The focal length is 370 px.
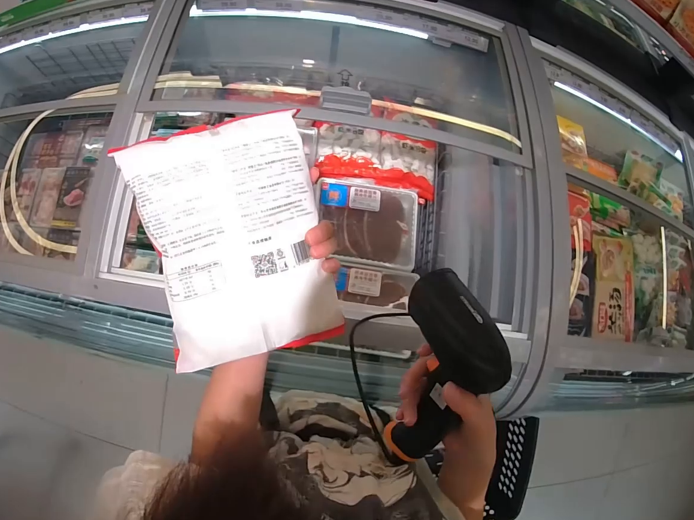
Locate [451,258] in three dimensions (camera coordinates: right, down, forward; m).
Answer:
(0.234, -0.006, 0.797)

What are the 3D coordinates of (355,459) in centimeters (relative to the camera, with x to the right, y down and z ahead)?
(1.7, 19.5, 32.7)

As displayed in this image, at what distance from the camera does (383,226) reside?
0.792m

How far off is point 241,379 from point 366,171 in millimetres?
671

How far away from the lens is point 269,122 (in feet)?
0.958

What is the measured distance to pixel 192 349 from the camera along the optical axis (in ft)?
0.969

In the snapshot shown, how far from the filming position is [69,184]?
2.349 ft

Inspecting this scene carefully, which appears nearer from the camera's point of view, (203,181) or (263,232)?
(203,181)

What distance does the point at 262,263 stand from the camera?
0.293 meters

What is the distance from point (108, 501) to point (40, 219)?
79.8cm

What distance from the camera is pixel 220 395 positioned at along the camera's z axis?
13.51 inches

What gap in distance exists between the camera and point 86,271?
46.0 cm

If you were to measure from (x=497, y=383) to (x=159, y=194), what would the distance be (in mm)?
290

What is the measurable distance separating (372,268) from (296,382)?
0.990 ft

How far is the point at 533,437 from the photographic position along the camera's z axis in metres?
0.895

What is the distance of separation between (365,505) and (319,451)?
0.088 metres

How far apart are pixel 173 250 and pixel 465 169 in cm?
69.7

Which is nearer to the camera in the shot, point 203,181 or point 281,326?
point 203,181

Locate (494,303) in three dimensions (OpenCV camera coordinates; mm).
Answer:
(266, 72, 618)

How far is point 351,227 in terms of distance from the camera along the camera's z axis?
30.84 inches
